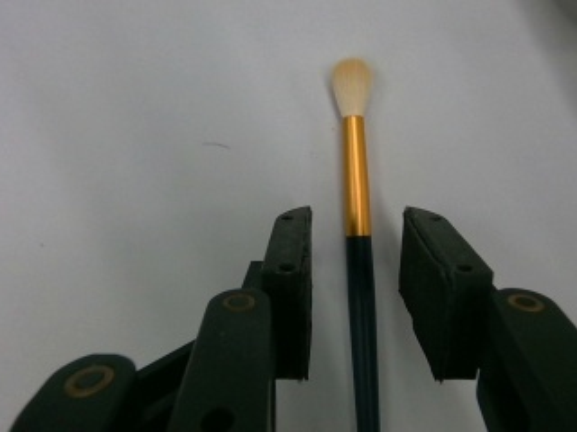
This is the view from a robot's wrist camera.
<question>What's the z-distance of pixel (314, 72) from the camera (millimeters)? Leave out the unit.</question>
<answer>120</answer>
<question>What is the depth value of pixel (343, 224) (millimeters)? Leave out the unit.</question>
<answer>119</answer>
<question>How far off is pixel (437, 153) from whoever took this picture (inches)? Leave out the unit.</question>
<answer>4.6</answer>
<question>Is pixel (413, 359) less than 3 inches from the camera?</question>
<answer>No.</answer>
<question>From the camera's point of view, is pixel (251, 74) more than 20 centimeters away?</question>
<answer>No.</answer>
